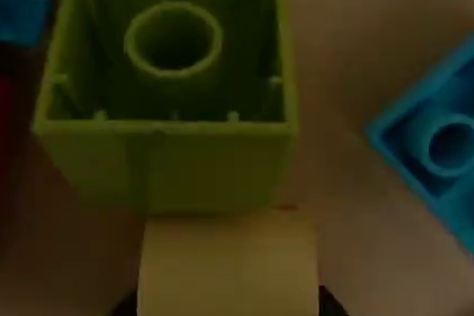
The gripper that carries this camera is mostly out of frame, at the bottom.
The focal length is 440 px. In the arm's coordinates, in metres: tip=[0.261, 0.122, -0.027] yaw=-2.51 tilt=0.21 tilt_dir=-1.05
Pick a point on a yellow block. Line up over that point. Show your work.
Yellow block: pixel (227, 274)
Going straight down, the gripper lands at: (228, 314)
Error right in the image ≈ -0.001 m
Error up in the image ≈ 0.019 m
Image right, in the arm's axes = (cos(yaw), sin(yaw)) = (cos(-2.51), sin(-2.51)) = (-0.807, -0.590)
Image up, in the arm's axes = (-sin(yaw), cos(yaw)) = (0.590, -0.807)
Move = error right × image right + error up × image up = -0.001 × (-0.807, -0.590) + 0.019 × (0.590, -0.807) = (0.012, -0.015) m
Goal = tip + move = (0.261, 0.122) + (0.012, -0.015) = (0.273, 0.107) m
Distance to move = √(0.012² + (-0.015)²) = 0.019 m
Lined up before moving (within 0.02 m)? 0.019 < 0.02, so yes
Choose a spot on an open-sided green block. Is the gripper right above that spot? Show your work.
Open-sided green block: pixel (165, 151)
Going straight down, the gripper lands at: (228, 314)
Error right in the image ≈ -0.008 m
Error up in the image ≈ 0.045 m
Image right, in the arm's axes = (cos(yaw), sin(yaw)) = (cos(-2.51), sin(-2.51)) = (-0.807, -0.590)
Image up, in the arm's axes = (-sin(yaw), cos(yaw)) = (0.590, -0.807)
Move = error right × image right + error up × image up = -0.008 × (-0.807, -0.590) + 0.045 × (0.590, -0.807) = (0.033, -0.032) m
Goal = tip + move = (0.261, 0.122) + (0.033, -0.032) = (0.294, 0.090) m
Distance to move = √(0.033² + (-0.032)²) = 0.046 m
Lined up (within 0.02 m)? 0.046 ≥ 0.02, so no
